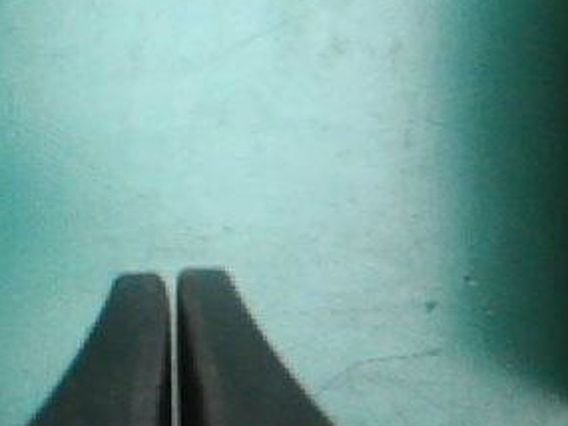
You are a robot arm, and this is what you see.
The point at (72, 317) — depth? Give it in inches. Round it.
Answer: 11 inches
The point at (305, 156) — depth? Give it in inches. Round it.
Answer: 11 inches
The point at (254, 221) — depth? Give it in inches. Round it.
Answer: 11 inches
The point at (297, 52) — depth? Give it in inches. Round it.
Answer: 11 inches
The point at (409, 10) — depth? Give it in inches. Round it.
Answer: 11 inches
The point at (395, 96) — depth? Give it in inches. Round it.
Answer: 11 inches
